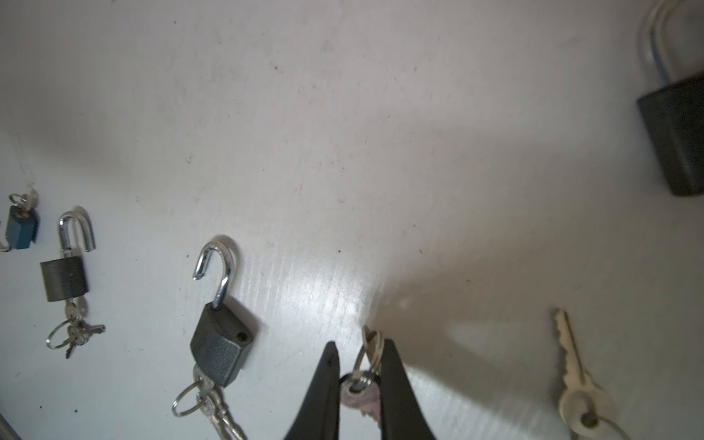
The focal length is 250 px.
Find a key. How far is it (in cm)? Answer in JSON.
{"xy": [350, 396], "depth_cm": 6.6}
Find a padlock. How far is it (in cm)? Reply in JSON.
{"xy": [221, 341], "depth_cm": 12.5}
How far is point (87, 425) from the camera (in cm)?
20.1
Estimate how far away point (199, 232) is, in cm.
14.0
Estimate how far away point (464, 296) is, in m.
0.10
